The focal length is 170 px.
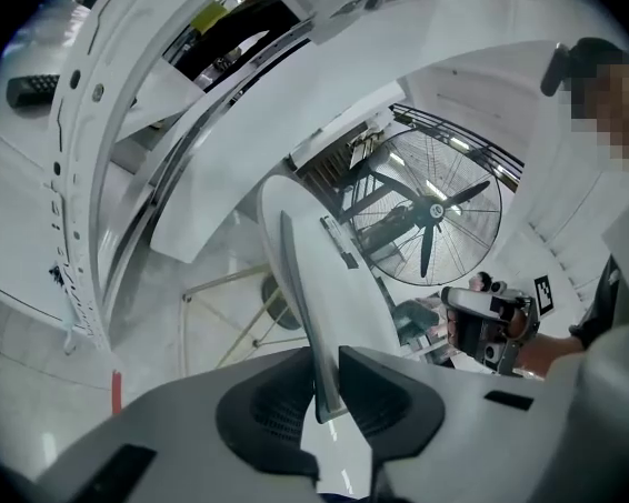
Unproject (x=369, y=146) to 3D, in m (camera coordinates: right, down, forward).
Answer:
(1.436, -2.864, 4.018)

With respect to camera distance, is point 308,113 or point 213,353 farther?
point 213,353

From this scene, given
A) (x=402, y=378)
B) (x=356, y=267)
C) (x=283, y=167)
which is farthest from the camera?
(x=283, y=167)

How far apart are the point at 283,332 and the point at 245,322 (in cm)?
28.9

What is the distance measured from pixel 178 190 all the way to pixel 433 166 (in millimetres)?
1025

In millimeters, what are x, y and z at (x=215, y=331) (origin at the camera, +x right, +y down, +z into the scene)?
(-453, 353, 651)

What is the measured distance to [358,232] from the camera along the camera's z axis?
0.869m

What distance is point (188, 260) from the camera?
693mm

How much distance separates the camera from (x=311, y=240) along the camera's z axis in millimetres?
259

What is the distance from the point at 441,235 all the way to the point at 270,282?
1006mm

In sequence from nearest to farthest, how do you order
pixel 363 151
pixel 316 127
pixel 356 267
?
1. pixel 356 267
2. pixel 316 127
3. pixel 363 151

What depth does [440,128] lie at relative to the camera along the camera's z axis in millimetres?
2965

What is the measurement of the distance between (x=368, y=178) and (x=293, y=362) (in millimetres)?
827

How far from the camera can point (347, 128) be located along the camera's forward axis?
2.140 meters

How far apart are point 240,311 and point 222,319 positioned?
0.378ft

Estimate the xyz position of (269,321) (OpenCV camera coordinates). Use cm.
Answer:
(-27.5, 41.8, 94.5)

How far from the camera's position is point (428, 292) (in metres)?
2.696

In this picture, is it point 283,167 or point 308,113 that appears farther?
point 283,167

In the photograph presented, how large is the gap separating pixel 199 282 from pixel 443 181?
1247 mm

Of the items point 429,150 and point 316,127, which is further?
point 429,150

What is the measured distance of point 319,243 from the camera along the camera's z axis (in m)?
0.281

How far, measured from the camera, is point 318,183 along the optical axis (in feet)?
9.773

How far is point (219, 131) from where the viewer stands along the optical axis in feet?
1.271
